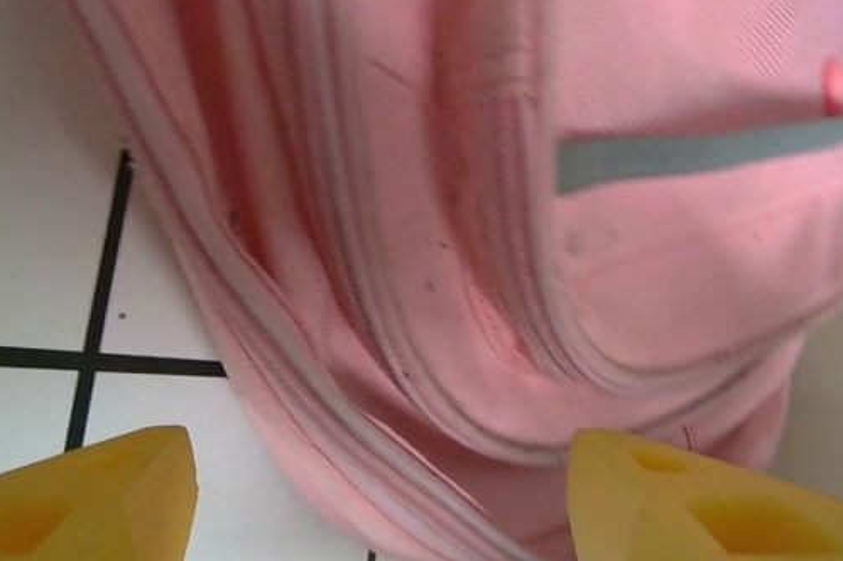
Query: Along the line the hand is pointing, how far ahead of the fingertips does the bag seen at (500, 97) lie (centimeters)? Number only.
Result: 4.5
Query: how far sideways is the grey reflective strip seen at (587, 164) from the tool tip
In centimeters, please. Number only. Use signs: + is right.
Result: +4.1
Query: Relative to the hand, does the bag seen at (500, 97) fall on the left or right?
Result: right
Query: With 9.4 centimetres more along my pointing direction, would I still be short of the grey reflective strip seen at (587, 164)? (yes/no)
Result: no
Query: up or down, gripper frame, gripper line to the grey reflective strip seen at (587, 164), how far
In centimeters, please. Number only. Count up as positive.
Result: +2.2
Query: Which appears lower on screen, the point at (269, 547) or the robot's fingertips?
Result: the point at (269, 547)
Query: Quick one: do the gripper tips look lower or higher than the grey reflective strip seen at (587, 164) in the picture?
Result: lower
